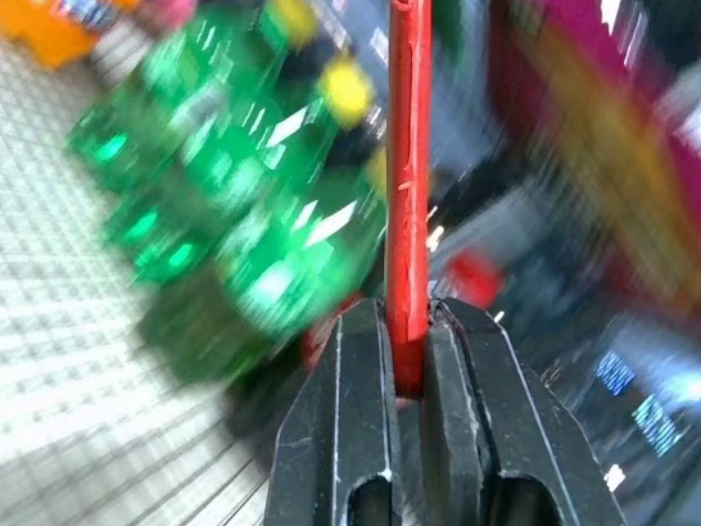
What's farther from the viewpoint: the surface at (455, 338) or the surface at (40, 429)?
The surface at (40, 429)
What's farther from the viewpoint: the surface at (195, 381) or the surface at (159, 466)?
The surface at (195, 381)
Quick one: depth of the surface at (222, 382)?
271 mm
I'm checking: the surface at (49, 208) further than 200 mm from the camera? Yes or no?
Yes
Depth estimate for the surface at (152, 166), please.
288 mm
